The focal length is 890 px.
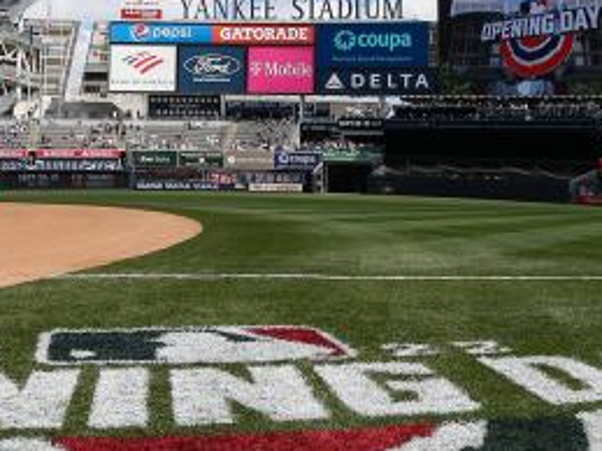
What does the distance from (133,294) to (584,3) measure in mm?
56865

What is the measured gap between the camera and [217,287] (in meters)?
13.4

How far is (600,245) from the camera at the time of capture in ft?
72.7

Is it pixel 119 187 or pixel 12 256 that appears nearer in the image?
pixel 12 256

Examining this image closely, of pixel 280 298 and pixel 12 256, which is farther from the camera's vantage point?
pixel 12 256

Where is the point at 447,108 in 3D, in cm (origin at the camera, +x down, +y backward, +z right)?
(-841, -6603, 1036)

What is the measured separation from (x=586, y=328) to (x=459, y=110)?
185ft

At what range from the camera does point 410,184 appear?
58.8m

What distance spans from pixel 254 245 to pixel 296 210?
1689 cm

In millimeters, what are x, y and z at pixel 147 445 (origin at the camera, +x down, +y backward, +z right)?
(1513, -5967, -1057)

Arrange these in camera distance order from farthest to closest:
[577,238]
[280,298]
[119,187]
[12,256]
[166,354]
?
[119,187], [577,238], [12,256], [280,298], [166,354]

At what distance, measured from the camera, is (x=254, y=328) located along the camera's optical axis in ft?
32.8

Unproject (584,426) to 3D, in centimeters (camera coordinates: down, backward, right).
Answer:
(149, -675, 207)

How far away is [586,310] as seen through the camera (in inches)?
466

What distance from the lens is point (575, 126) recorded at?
59365mm

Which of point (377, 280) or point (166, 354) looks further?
point (377, 280)

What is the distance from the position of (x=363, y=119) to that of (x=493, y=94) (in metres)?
10.4

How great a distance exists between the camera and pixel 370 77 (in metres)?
70.6

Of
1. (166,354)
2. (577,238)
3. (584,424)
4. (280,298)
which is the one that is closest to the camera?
(584,424)

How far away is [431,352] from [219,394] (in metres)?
2.65

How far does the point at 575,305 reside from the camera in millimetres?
12217

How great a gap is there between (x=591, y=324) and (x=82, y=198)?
3979 centimetres

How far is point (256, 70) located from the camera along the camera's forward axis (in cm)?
7254
